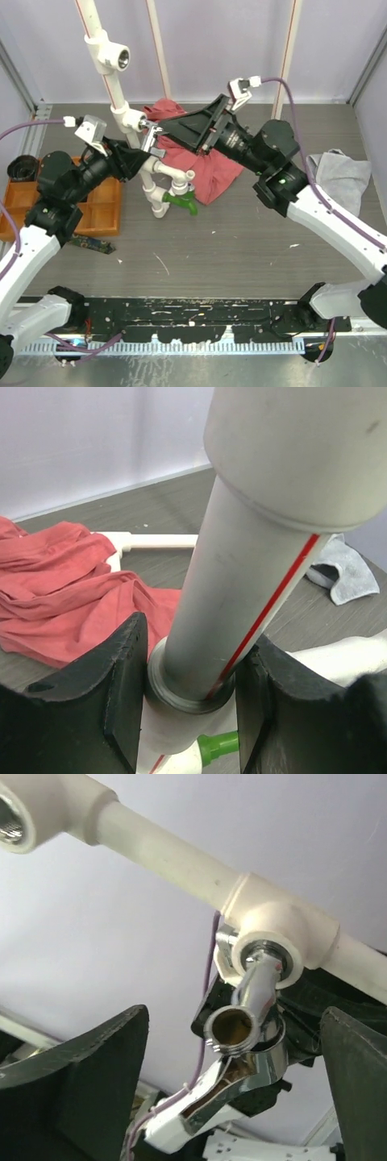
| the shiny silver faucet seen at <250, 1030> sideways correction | 0.7 cm right |
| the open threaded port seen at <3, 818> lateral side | left |
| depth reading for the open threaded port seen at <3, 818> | 16.6 cm |
